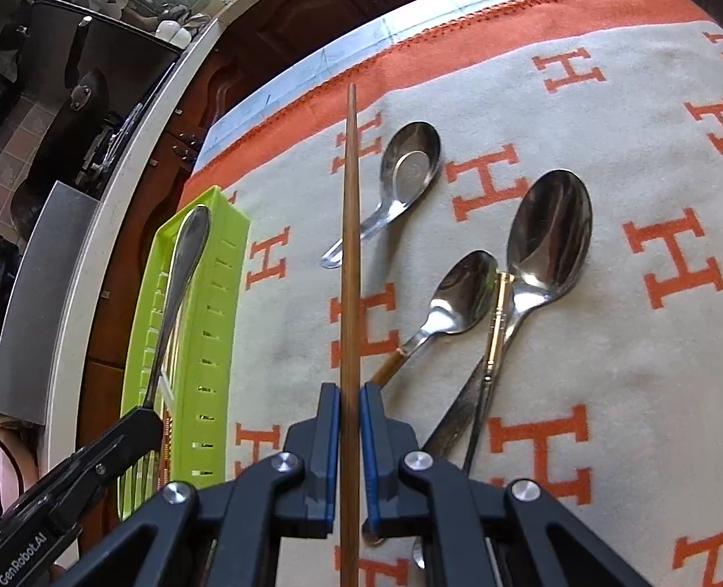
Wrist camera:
> Compute the depth of the wooden chopstick at pixel 350,250 in camera coordinates. Use inches.
5.6 inches.
> How far from the camera would you say pixel 523,383 is, in inches?
5.6 inches.
> For the log: distance between pixel 294,266 and the wooden chopstick at pixel 350,250, in inches?
4.7 inches.
> What is the Euclidean distance between pixel 537,418 and pixel 398,378, in inches?
2.9 inches.
> Find the depth of pixel 398,378. Use inches.
7.0 inches.
> Find the real distance, not the image one, between pixel 193,412 and pixel 523,383. Use inches.
8.1 inches.
> From where the camera stands, is pixel 550,345 or pixel 193,412 closer?
Pixel 550,345.
